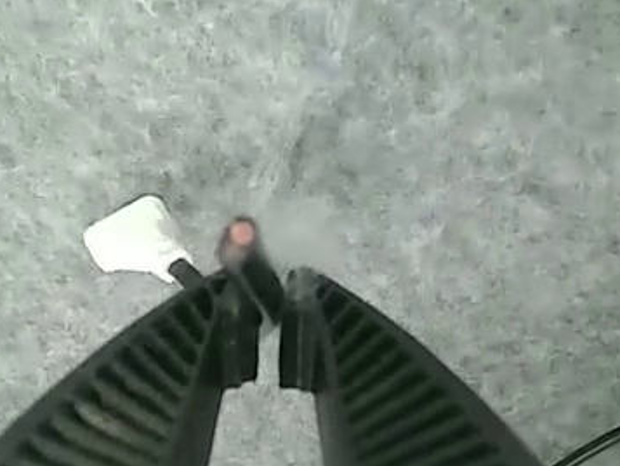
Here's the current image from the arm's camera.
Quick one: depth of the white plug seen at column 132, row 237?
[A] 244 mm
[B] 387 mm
A
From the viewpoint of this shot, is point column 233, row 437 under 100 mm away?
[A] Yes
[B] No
B
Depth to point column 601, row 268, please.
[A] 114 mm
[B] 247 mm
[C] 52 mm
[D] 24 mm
B
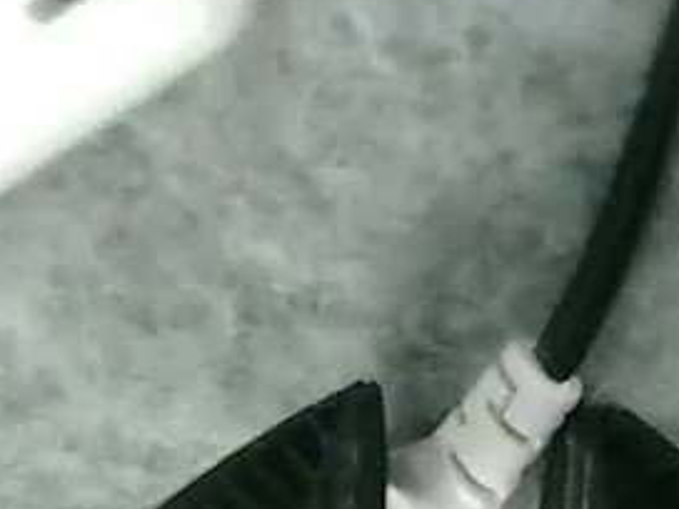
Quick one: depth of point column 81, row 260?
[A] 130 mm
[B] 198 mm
A
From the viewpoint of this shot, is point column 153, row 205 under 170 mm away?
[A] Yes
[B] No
A
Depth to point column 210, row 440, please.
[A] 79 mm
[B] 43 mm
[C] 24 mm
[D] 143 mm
D
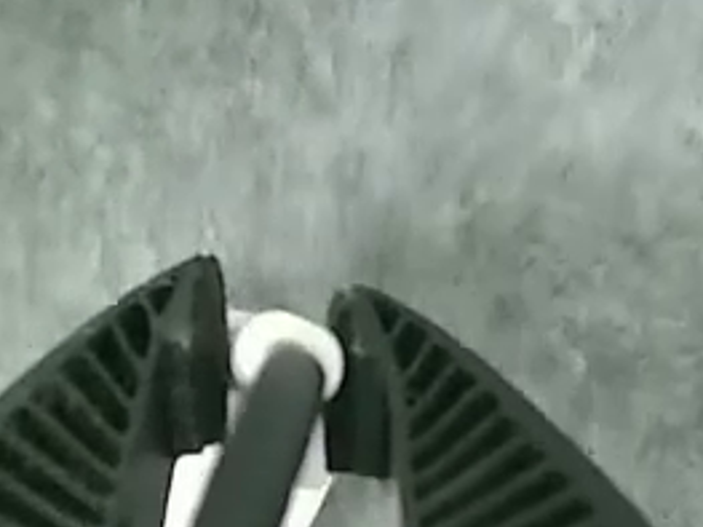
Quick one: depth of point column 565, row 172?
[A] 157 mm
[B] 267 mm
A
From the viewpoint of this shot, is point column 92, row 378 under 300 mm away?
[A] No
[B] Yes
B
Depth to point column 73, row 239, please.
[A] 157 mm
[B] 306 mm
A
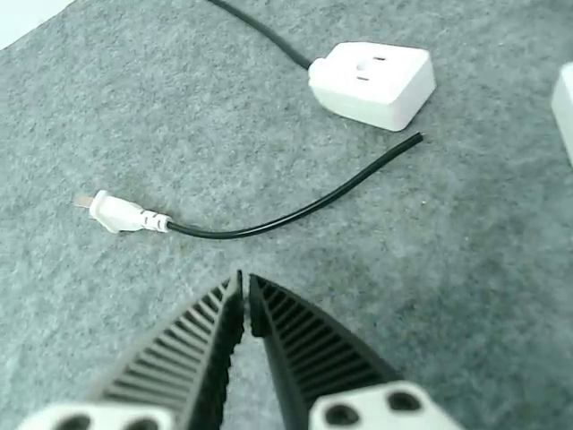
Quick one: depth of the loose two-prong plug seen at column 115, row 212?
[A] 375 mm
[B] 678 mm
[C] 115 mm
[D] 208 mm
D
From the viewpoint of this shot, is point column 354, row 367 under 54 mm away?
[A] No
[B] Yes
A
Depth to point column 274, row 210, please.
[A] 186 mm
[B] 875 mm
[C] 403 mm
A
